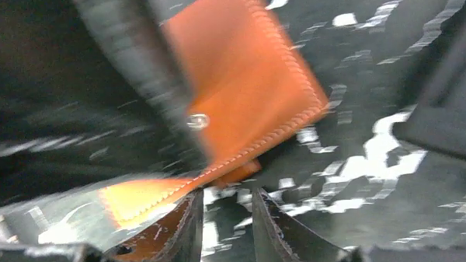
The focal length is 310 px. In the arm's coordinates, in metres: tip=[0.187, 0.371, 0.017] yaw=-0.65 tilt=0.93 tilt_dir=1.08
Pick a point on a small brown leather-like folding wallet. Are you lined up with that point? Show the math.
Small brown leather-like folding wallet: at (259, 93)
Spot straight below the gripper: (231, 195)
Offset right in the picture ≈ 0.017 m
Offset up in the picture ≈ 0.046 m
Picture right, in the arm's axes = (cos(yaw), sin(yaw)) = (cos(-0.65), sin(-0.65)) = (0.796, -0.605)
Picture up, in the arm's axes = (-sin(yaw), cos(yaw)) = (0.605, 0.796)
Move = offset right × picture right + offset up × picture up = 0.017 × (0.796, -0.605) + 0.046 × (0.605, 0.796) = (0.041, 0.026) m
New position = tip + move = (0.187, 0.371) + (0.041, 0.026) = (0.228, 0.397) m
Length of the move = √(0.041² + 0.026²) = 0.049 m
Lined up (within 0.02 m)? 0.049 ≥ 0.02, so no
